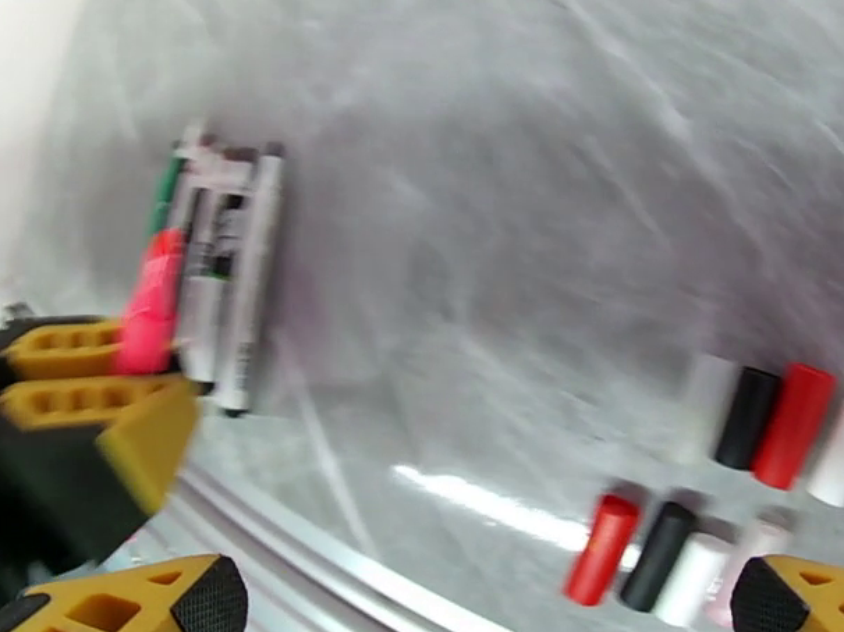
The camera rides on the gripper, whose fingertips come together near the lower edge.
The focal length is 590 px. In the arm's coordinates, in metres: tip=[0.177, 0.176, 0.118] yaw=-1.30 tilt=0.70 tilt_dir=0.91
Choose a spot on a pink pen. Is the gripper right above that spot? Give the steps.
Pink pen: pixel (148, 332)
Spot straight below the gripper: (646, 467)
Gap right in the picture ≈ -0.115 m
Gap up in the picture ≈ 0.046 m
Picture right, in the arm's axes = (cos(yaw), sin(yaw)) = (cos(-1.30), sin(-1.30)) = (0.267, -0.964)
Picture up, in the arm's axes = (-sin(yaw), cos(yaw)) = (0.964, 0.267)
Move = gap right × picture right + gap up × picture up = -0.115 × (0.267, -0.964) + 0.046 × (0.964, 0.267) = (0.014, 0.123) m
Goal = tip + move = (0.177, 0.176) + (0.014, 0.123) = (0.191, 0.299) m
Length of the move = √(0.014² + 0.123²) = 0.124 m
Lined up (within 0.02 m)? 0.124 ≥ 0.02, so no
